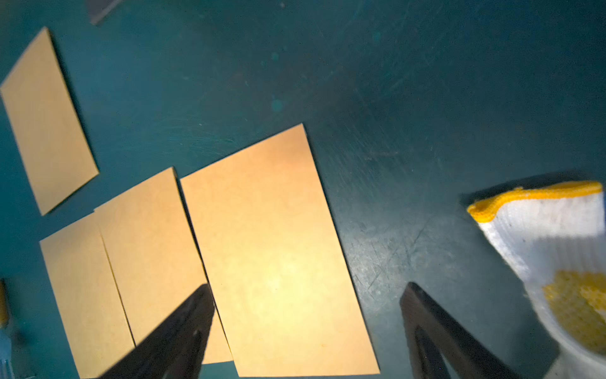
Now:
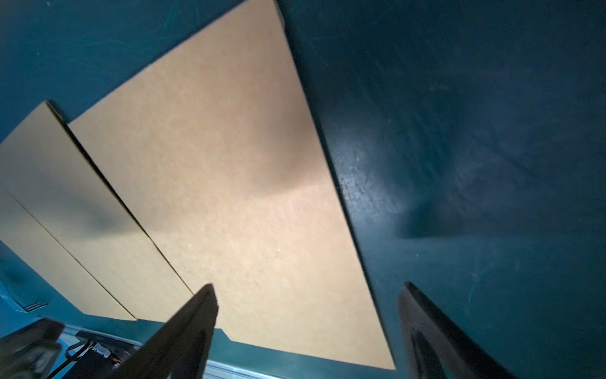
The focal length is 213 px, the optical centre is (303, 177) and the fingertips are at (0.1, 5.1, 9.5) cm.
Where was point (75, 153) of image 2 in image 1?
[174, 198]
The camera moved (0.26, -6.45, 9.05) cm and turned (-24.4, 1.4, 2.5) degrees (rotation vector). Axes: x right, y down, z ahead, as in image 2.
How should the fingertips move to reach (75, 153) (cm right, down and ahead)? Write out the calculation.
Same point in image 1: (174, 198)
Lens distortion: small
Without the rotation = (174, 198) rotated by (24.4, -1.4, -2.5) degrees = (160, 111)
Parallax in x = 160 − 75 = 85 px
Pixels from centre = 160 − 303 = -143 px
Depth = (focal length × move right − pixels from centre × move ahead) ÷ parallax = (213 × 0.26 − (-143) × 9.05) ÷ 85 = (55.38 − (-1294.15)) ÷ 85 = 1349.53 ÷ 85 = 15.9 cm
Right of the camera ≈ -17.1 cm
Down from the camera ≈ -1.6 cm
Offset = (right, down, depth) − fingertips = (-17.1, -1.6, 15.9) − (0.1, 5.1, 9.5) = (-17.2, -6.7, 6.4) cm
Would closing now pinch that exact spot? no
